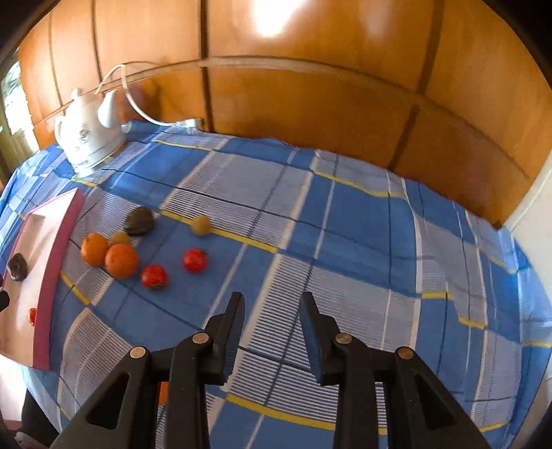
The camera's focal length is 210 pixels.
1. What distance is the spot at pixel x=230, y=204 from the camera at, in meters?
That's 0.267 m.
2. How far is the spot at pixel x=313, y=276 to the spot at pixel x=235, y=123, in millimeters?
Just about 343 mm.
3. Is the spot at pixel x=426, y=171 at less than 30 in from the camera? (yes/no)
Yes
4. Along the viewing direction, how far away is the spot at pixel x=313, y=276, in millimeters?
Roughly 214 mm.
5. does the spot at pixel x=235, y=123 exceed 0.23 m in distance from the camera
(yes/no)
Yes
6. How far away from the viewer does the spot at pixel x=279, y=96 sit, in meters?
0.314 m, roughly.
